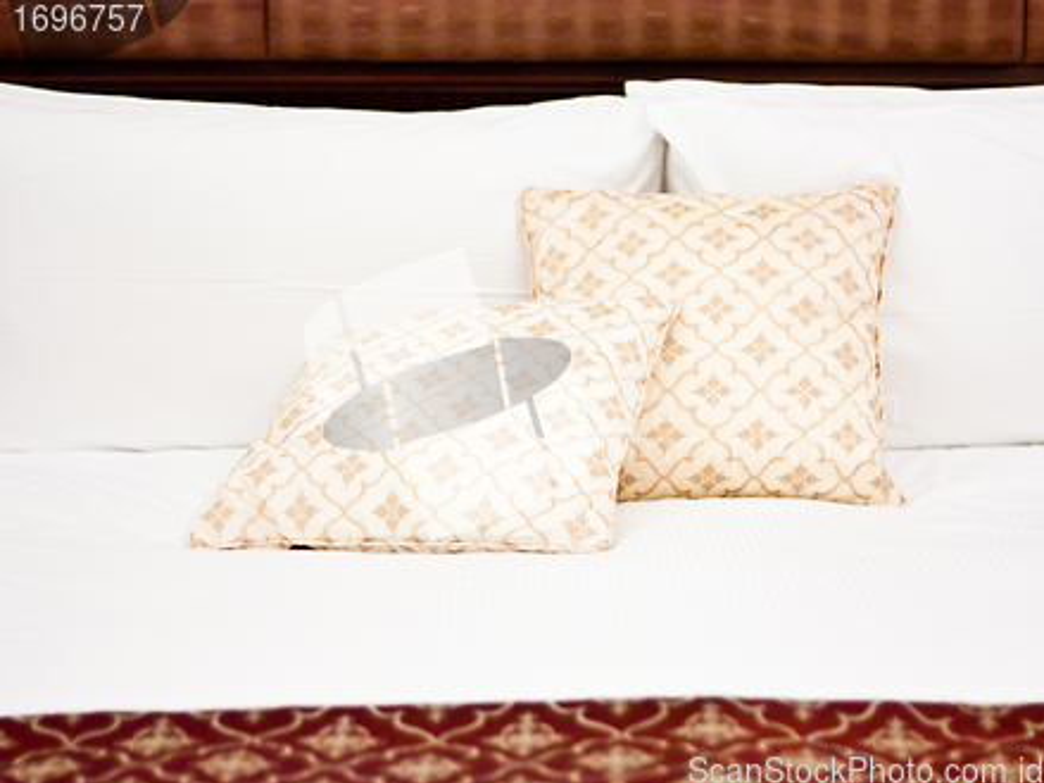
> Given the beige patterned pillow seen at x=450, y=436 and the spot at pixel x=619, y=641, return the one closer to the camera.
spot at pixel x=619, y=641
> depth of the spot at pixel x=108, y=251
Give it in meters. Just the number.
1.49
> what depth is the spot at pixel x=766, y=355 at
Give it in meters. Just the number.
1.37
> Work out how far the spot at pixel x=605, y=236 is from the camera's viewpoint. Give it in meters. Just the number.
1.43
